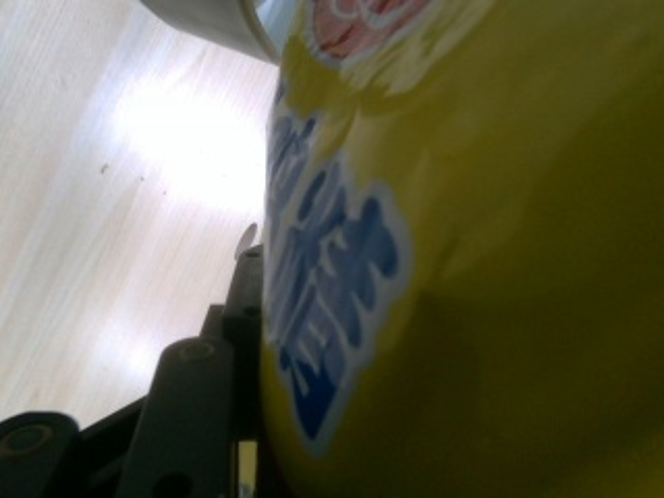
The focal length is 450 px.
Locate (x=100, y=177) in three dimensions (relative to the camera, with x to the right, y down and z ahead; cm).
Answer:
(-13.6, -4.2, 25.3)

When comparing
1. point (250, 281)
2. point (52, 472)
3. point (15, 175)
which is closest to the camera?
point (52, 472)

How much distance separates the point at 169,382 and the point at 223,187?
0.317 m

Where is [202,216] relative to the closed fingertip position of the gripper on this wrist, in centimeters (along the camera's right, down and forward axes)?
(-10.6, -3.3, 25.4)

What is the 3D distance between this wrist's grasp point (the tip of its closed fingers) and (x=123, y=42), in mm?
184

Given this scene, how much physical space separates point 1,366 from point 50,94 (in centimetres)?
16.5

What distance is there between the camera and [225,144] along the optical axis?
1.170 feet

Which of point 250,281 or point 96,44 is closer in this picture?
point 250,281

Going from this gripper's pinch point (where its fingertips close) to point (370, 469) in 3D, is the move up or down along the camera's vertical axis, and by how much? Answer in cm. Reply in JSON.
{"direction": "down", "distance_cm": 2.4}

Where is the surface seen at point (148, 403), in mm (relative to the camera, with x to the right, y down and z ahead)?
(-29, 24, 68)

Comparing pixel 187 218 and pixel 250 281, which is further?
pixel 187 218

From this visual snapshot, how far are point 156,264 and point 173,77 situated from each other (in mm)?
150

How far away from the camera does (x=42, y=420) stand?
0.066 metres

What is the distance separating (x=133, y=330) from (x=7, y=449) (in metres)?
0.326

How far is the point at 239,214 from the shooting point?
40.2cm

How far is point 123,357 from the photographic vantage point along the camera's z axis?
1.205 feet

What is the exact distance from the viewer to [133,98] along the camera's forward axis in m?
0.246

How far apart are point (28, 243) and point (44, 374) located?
0.127m

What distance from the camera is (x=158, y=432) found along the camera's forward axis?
0.063 meters

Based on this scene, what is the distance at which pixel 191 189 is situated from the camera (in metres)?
0.352

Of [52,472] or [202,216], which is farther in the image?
[202,216]

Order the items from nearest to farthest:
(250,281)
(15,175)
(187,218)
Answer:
(250,281) < (15,175) < (187,218)

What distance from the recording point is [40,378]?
0.968 feet

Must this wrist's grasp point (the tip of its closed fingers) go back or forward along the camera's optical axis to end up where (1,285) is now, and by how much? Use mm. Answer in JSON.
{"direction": "forward", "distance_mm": 101}

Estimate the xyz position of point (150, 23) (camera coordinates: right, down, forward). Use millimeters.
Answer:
(-96, -119, 229)

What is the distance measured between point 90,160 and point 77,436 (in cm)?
21.0

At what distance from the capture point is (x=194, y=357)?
3.15 inches
